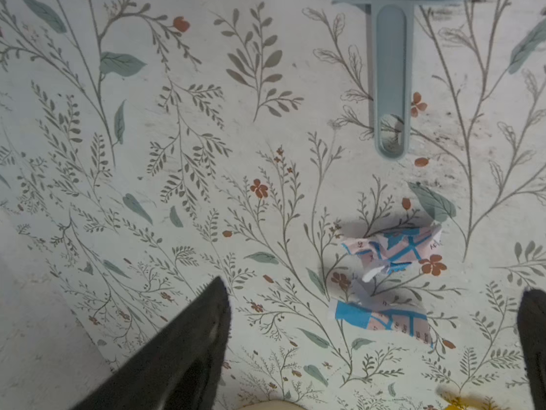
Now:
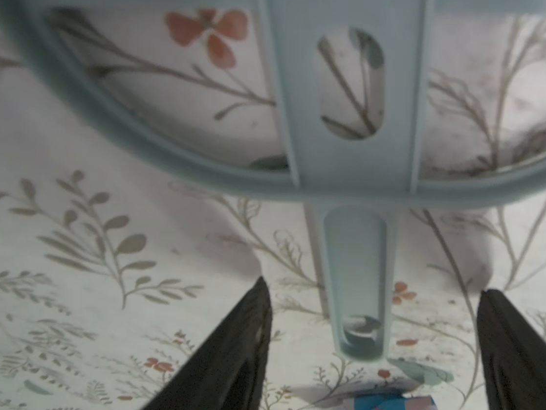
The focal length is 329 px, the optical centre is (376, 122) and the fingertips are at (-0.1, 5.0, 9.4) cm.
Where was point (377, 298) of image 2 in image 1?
[401, 99]
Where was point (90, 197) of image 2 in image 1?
[262, 21]
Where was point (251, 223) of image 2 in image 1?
[338, 39]
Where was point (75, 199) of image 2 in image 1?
[254, 23]
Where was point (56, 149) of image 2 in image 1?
out of view
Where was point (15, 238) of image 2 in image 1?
[216, 55]
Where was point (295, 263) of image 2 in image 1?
[357, 75]
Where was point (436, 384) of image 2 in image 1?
[444, 220]
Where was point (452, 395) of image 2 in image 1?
[457, 238]
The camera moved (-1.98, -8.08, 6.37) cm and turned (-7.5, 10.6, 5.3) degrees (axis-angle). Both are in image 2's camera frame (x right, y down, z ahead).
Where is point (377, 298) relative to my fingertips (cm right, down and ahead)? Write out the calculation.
Same point in image 1: (401, 99)
Lens distortion: small
With the camera's turn undone = (401, 99) rotated by (7.5, -10.6, -5.3) degrees = (336, 55)
Disparity in y = 55 − 298 = -243 px
Pixels from centre = 55 − 122 = -67 px
Depth = (focal length × move down − pixels from centre × move ahead) / disparity = (329 × (-8.08) − (-67) × 6.37) / (-243) = (-2658.32 − (-426.79)) / (-243) = -2231.53 / (-243) = 9.2 cm
Right of the camera ≈ 0.0 cm
Down from the camera ≈ 4.6 cm
Offset = (right, down, depth) − fingertips = (0.0, 4.6, 9.2) − (-0.1, 5.0, 9.4) = (0.1, -0.4, -0.2) cm
Would the fingertips close on that exact spot? yes
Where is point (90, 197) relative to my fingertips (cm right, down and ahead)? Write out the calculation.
Same point in image 1: (262, 21)
Lens distortion: small
With the camera's turn undone = (262, 21) rotated by (7.5, -10.6, -5.3) degrees = (167, -25)
Disparity in y = -25 − 197 = -222 px
Pixels from centre = -25 − 122 = -147 px
Depth = (focal length × move down − pixels from centre × move ahead) / disparity = (329 × (-8.08) − (-147) × 6.37) / (-222) = (-2658.32 − (-936.39)) / (-222) = -1721.93 / (-222) = 7.8 cm
Right of the camera = (x − centre x) × depth / focal length = (90 − 376) × 7.8 / 329 = -6.8 cm
Down from the camera = (y − centre y) × depth / focal length = (197 − 122) × 7.8 / 329 = 1.8 cm
Offset = (right, down, depth) − fingertips = (-6.8, 1.8, 7.8) − (-0.1, 5.0, 9.4) = (-6.7, -3.2, -1.6) cm
Would the fingertips close on that exact spot? no
